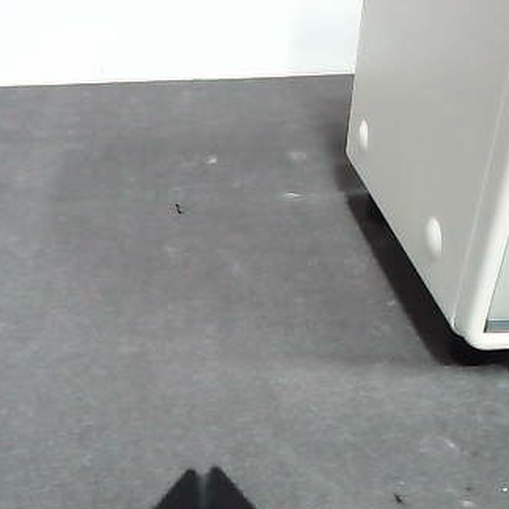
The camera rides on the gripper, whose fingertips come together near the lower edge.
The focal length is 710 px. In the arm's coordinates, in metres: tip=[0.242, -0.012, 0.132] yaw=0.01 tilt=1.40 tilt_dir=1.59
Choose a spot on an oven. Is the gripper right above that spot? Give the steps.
Oven: at (508, 126)
Going straight down, the gripper lands: below the picture
Gap right in the picture: about 0.107 m
Gap up in the picture: about 0.162 m
Picture right, in the arm's axes = (cos(yaw), sin(yaw)) = (cos(0.01), sin(0.01)) = (1.000, 0.010)
Picture up, in the arm's axes = (-sin(yaw), cos(yaw)) = (-0.010, 1.000)
Move = gap right * picture right + gap up * picture up = 0.107 * (1.000, 0.010) + 0.162 * (-0.010, 1.000) = (0.105, 0.163) m
New position = tip + move = (0.242, -0.012) + (0.105, 0.163) = (0.347, 0.151) m
Distance to move = sqrt(0.105^2 + 0.163^2) = 0.194 m
Lined up (within 0.02 m)? 0.194 >= 0.02, so no
